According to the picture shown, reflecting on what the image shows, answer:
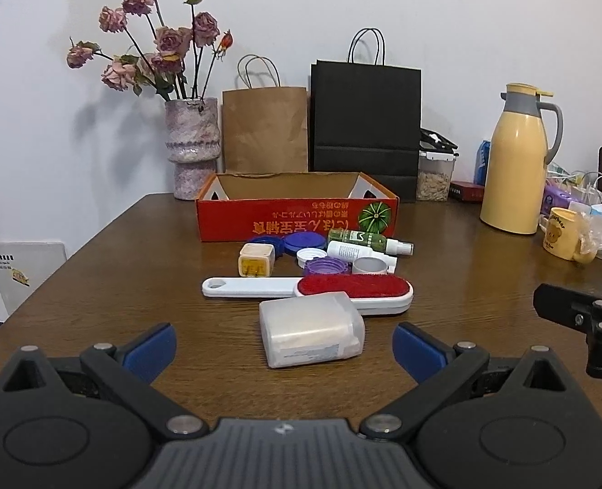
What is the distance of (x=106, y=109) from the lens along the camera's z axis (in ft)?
2.54

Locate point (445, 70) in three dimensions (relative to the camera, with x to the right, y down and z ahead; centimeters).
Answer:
(40.7, -48.3, 79.6)

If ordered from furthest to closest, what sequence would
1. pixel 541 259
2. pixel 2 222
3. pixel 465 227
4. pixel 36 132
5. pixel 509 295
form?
pixel 2 222 > pixel 36 132 > pixel 465 227 > pixel 541 259 > pixel 509 295

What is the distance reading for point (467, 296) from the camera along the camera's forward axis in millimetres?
398

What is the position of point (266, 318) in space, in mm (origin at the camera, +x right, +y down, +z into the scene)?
(-29, 64, 290)

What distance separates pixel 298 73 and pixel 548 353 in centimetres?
85.0

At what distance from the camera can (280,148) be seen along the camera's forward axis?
78.2 cm

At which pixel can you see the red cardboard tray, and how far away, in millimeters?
[296, 220], 543 millimeters

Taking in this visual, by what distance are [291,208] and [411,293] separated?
0.814ft

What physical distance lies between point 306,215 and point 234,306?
22.1cm

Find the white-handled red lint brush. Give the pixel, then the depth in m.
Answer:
(357, 287), 0.363 m

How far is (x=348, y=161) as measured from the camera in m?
0.77

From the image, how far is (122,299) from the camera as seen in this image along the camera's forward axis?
374mm

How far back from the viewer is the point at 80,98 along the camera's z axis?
2.464 feet

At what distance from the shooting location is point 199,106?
2.255 feet

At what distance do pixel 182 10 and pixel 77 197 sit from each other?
62.3 cm

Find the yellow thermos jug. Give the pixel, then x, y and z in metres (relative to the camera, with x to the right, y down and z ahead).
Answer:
[514,166], at (0.436, -0.157, 0.579)

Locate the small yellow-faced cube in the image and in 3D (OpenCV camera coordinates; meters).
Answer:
[256,260], at (-0.055, 0.020, 0.422)

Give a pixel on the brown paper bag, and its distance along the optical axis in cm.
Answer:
(264, 129), 77.2 cm

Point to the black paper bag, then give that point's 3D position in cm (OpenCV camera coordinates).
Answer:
(364, 120), at (14.8, -28.5, 73.6)

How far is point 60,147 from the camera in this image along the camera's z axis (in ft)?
2.61

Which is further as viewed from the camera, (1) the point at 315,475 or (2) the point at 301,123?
(2) the point at 301,123
